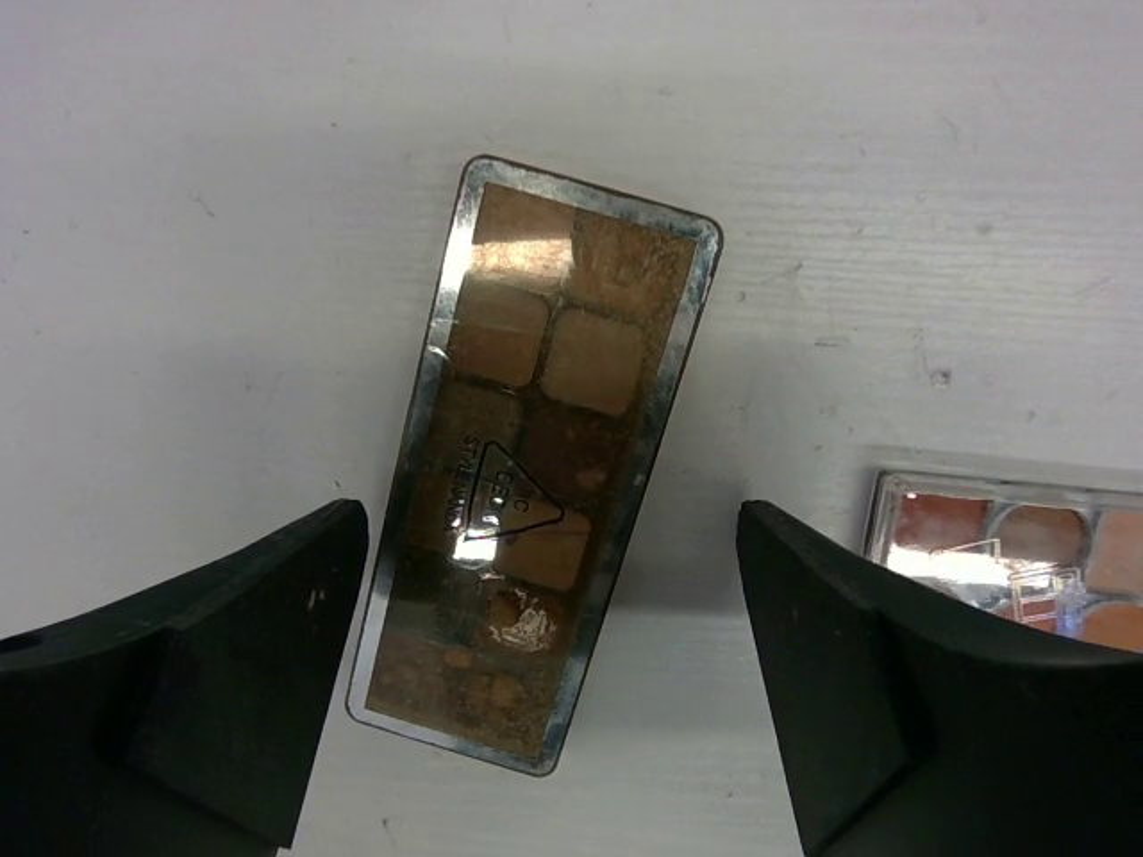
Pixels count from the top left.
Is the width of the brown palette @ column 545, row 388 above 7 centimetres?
no
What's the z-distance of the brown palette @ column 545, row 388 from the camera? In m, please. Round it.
0.14 metres
